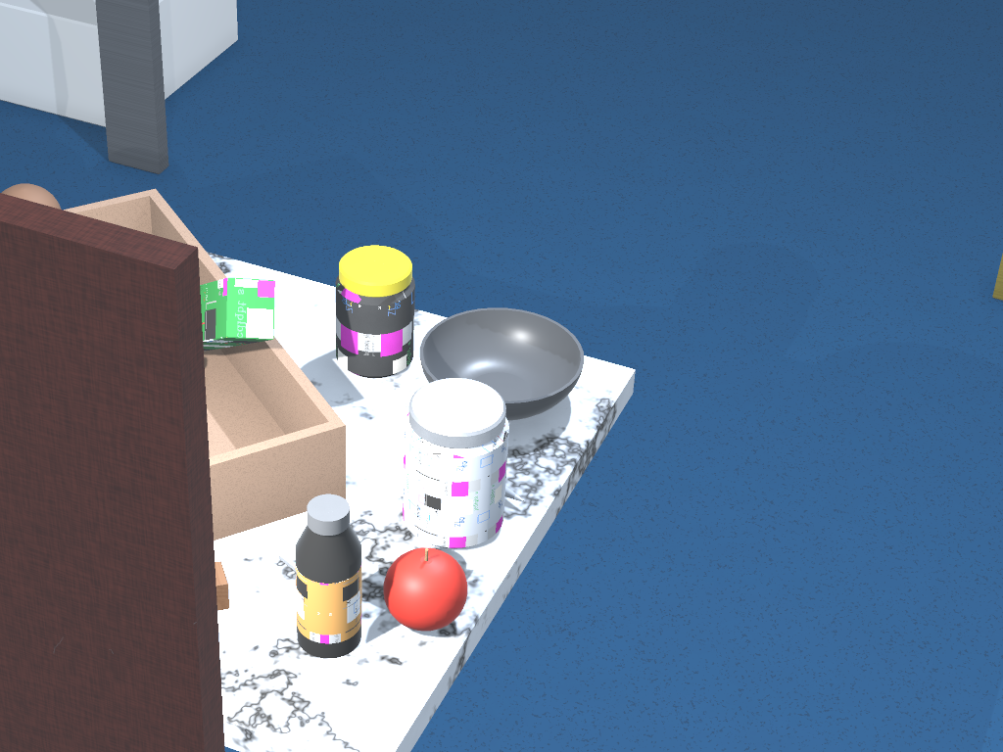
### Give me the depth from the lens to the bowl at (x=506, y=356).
1.7 meters

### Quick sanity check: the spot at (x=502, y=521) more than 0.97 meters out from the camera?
yes

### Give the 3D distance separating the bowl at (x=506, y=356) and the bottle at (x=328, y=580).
0.4 meters

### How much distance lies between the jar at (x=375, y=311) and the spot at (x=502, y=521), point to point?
0.2 meters

